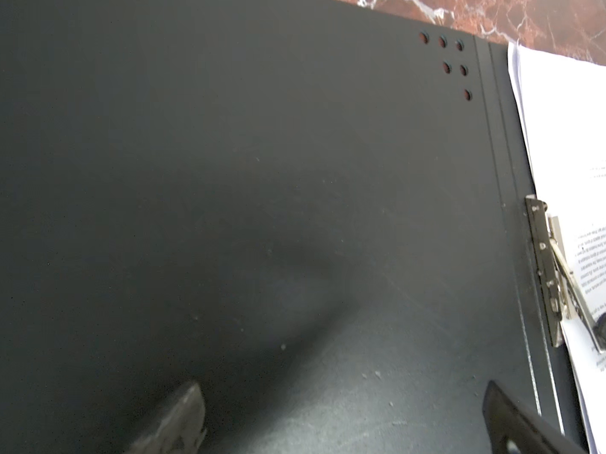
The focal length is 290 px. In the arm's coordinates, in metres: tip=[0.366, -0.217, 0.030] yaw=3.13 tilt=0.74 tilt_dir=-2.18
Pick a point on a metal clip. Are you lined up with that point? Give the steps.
Metal clip: pixel (546, 263)
Where the gripper would land, going straight down: (308, 375)
Error right in the picture ≈ 0.180 m
Error up in the picture ≈ 0.044 m
Picture right, in the arm's axes = (cos(yaw), sin(yaw)) = (cos(3.13), sin(3.13)) = (-1.000, 0.012)
Picture up, in the arm's axes = (-sin(yaw), cos(yaw)) = (-0.012, -1.000)
Move = error right × picture right + error up × picture up = 0.180 × (-1.000, 0.012) + 0.044 × (-0.012, -1.000) = (-0.181, -0.042) m
New position = tip + move = (0.366, -0.217) + (-0.181, -0.042) = (0.185, -0.259) m
Distance to move = √((-0.181)² + (-0.042)²) = 0.186 m
Lined up (within 0.02 m)? 0.186 ≥ 0.02, so no
